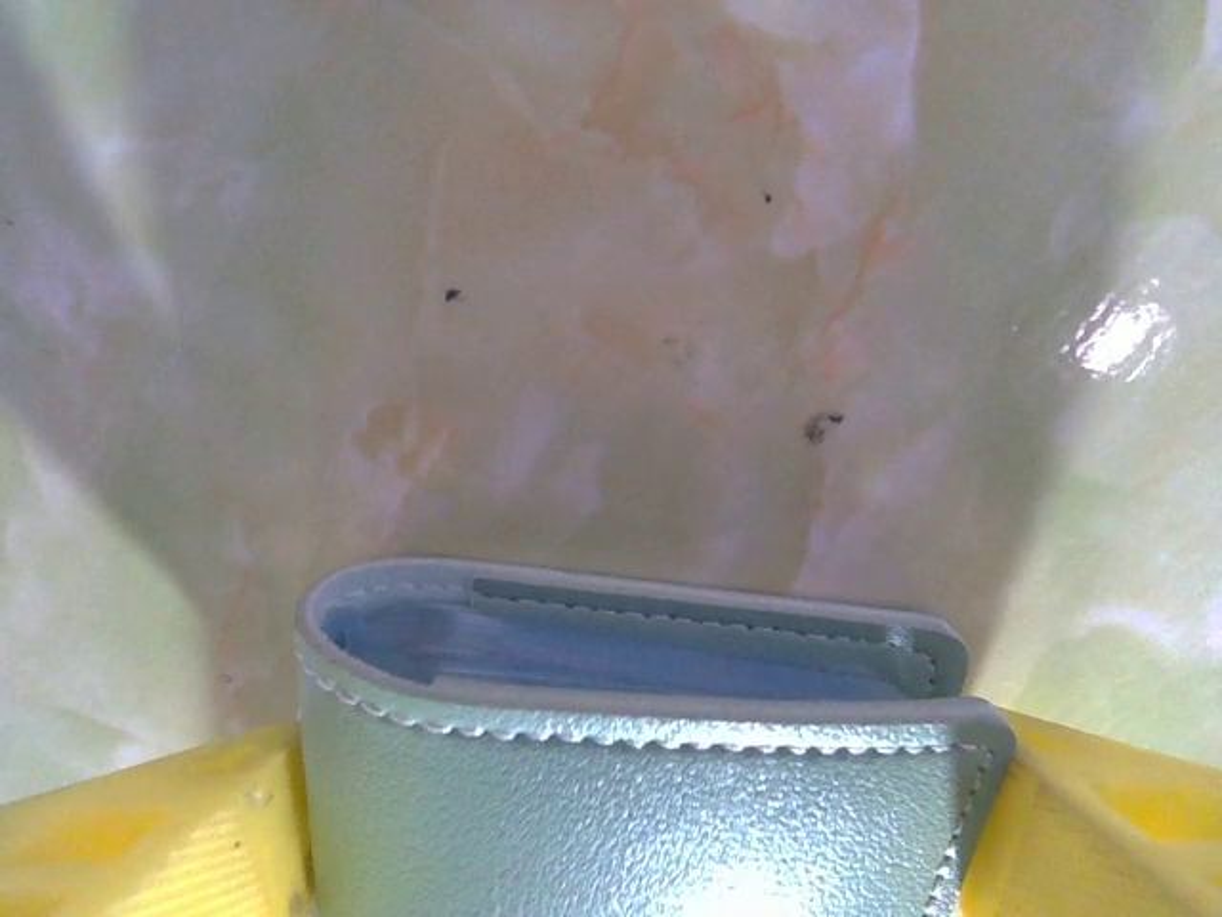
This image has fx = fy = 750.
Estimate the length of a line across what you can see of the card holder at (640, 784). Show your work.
Actual size ≈ 6.9 cm
Opposite edges: (302, 738), (1012, 738)
Size in the image = 1012 − 302 = 710 px
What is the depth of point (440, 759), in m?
0.06
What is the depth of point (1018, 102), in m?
0.07
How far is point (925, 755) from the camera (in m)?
0.07
